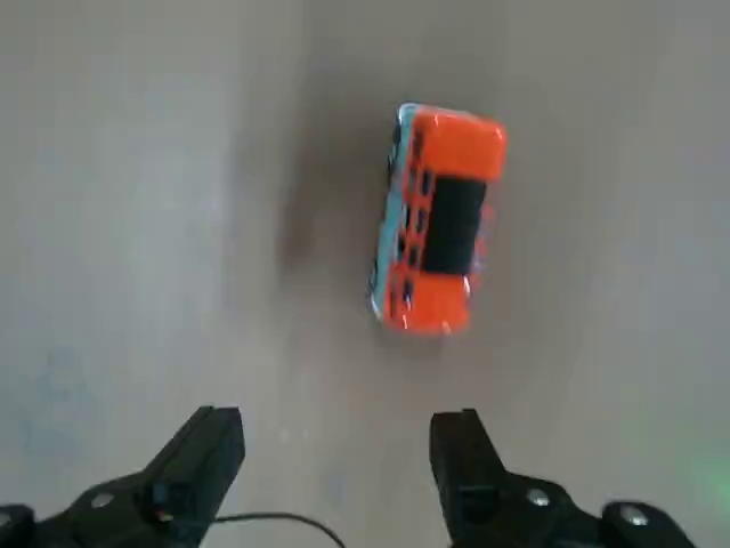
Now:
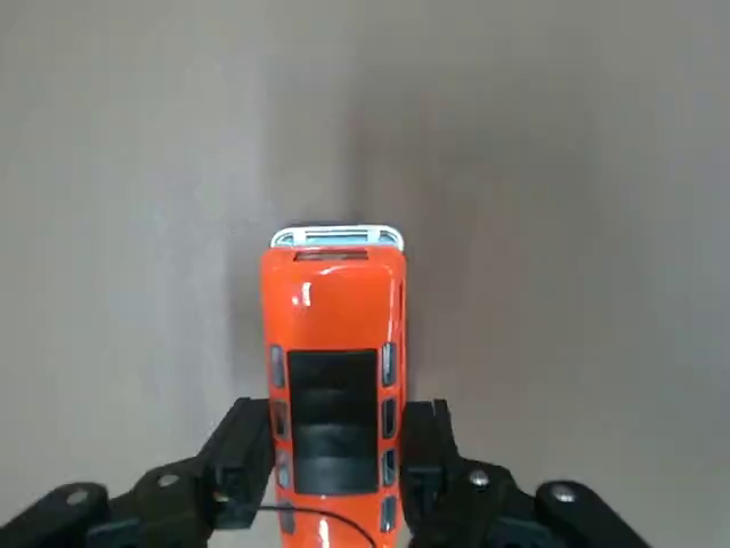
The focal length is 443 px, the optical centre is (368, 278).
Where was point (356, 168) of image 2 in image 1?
[462, 54]
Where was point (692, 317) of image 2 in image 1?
[655, 195]
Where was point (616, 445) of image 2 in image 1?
[597, 282]
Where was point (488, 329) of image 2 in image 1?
[530, 186]
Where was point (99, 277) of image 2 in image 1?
[268, 110]
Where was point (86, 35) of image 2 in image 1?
out of view
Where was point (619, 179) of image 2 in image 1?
[626, 90]
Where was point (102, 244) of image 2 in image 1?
[274, 84]
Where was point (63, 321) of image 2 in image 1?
[235, 142]
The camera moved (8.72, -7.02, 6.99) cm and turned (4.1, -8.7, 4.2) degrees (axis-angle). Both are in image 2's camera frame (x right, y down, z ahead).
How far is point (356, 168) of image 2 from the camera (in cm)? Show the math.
Same point in image 1: (462, 54)
Lens distortion: small
Without the rotation = (462, 54) rotated by (-4.1, 8.7, -4.2) degrees = (515, 76)
Disparity in x = 515 - 356 = 159 px
Pixels from centre = 515 - 368 = 147 px
Depth = (focal length * move right - pixels from centre * move ahead) / disparity = (443 * 8.72 - 147 * 6.99) / 159 = (3862.96 - 1027.53) / 159 = 2835.43 / 159 = 17.8 cm
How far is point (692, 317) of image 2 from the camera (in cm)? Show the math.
Same point in image 1: (655, 195)
Lens distortion: small
Without the rotation = (655, 195) rotated by (-4.1, 8.7, -4.2) degrees = (750, 194)
Disparity in y = 194 - 317 = -123 px
Pixels from centre = 194 - 278 = -84 px
Depth = (focal length * move down - pixels from centre * move ahead) / disparity = (443 * (-7.02) - (-84) * 6.99) / (-123) = (-3109.86 - (-587.16)) / (-123) = -2522.7 / (-123) = 20.5 cm
